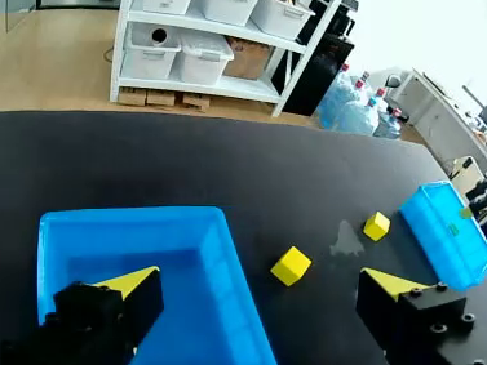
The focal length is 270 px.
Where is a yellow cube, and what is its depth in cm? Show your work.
Position in the image: (293, 263)
Opposite edges: (280, 279), (303, 254)
Apparent span = √((303 - 280)² + (279 - 254)²) = 34 px
True span ≈ 3.9 cm
Distance = focal length × true span / apparent span = 270 × 3.9 / 34 = 31.0 cm
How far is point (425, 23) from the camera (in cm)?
223.9
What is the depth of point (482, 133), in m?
1.91
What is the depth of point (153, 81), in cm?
137.7
